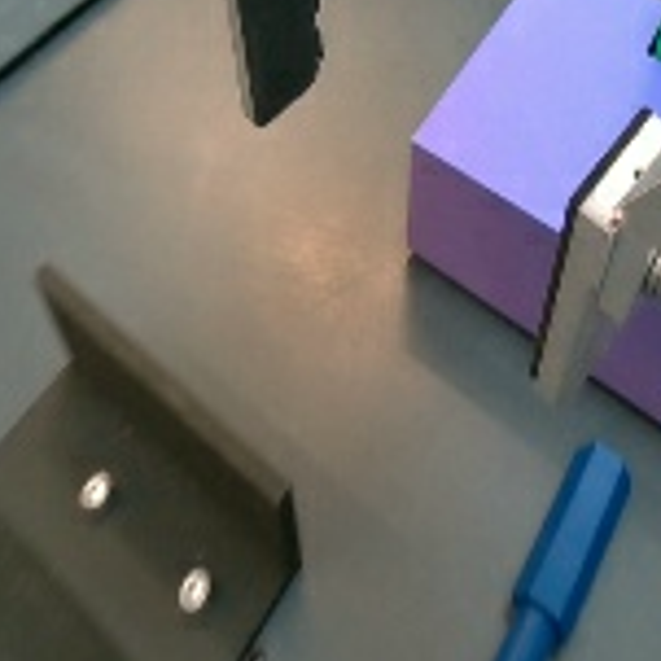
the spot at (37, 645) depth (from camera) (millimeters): 220
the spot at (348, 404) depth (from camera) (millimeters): 286
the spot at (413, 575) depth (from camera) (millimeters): 252
